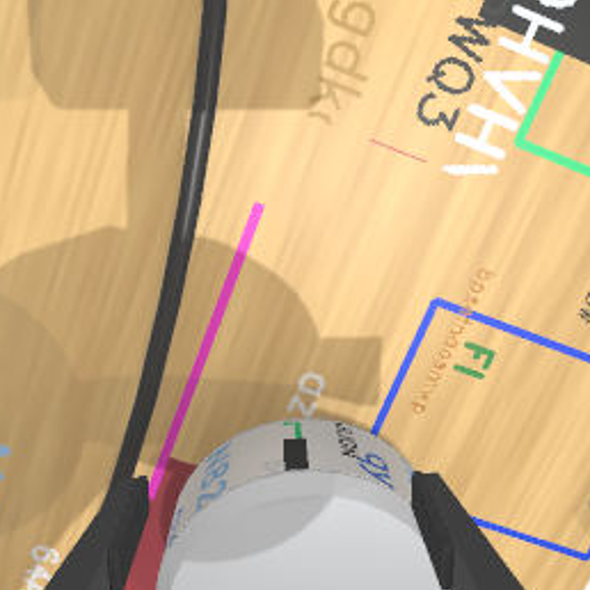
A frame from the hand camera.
| the can at pixel column 300, row 577 depth value | 15.0 centimeters |
| point-to-point distance the can at pixel column 300, row 577–the point at column 410, row 268 | 9.0 centimeters |
| the point at column 24, row 26 z-depth | 13.7 centimeters |
| the point at column 417, row 94 → the point at column 97, row 353 length | 12.1 centimeters |
| depth separation the point at column 26, row 90 to the point at column 97, row 353 | 2.4 centimeters |
| est. distance the point at column 24, row 26 to the point at column 533, row 268 | 15.9 centimeters |
